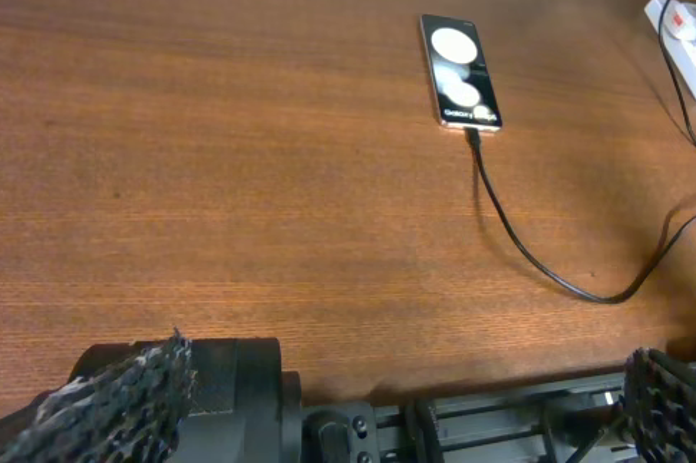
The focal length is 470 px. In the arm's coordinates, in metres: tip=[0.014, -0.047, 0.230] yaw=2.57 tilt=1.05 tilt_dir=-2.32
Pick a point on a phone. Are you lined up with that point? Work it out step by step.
Phone: pixel (462, 83)
Where the gripper would land if lowered vertically: (298, 454)
Error right in the image ≈ 0.125 m
Error up in the image ≈ 0.362 m
Image right, in the arm's axes = (cos(yaw), sin(yaw)) = (cos(2.57), sin(2.57)) = (-0.841, 0.541)
Image up, in the arm's axes = (-sin(yaw), cos(yaw)) = (-0.541, -0.841)
Move = error right × image right + error up × image up = 0.125 × (-0.841, 0.541) + 0.362 × (-0.541, -0.841) = (-0.301, -0.237) m
New position = tip + move = (0.014, -0.047) + (-0.301, -0.237) = (-0.287, -0.284) m
Distance to move = √((-0.301)² + (-0.237)²) = 0.383 m
Lined up (within 0.02 m)? 0.383 ≥ 0.02, so no
